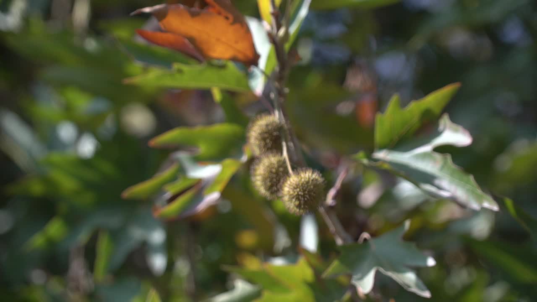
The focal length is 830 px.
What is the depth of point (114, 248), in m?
0.629
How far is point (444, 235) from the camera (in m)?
0.613
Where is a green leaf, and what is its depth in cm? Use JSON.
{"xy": [194, 76], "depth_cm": 47.7}
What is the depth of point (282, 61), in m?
0.460
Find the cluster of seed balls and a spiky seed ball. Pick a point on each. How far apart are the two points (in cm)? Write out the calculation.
Cluster of seed balls: at (277, 171), depth ≈ 46.4 cm
Spiky seed ball: at (269, 175), depth ≈ 46.5 cm
Gap in the image plane ≈ 0.5 cm
Depth gap = 46.5 − 46.4 = 0.1 cm
Total distance = √(gap in the image plane² + depth gap²) = √(0.5² + 0.1²) = 0.5 cm
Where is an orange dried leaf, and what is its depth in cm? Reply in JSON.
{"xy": [209, 29], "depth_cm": 44.6}
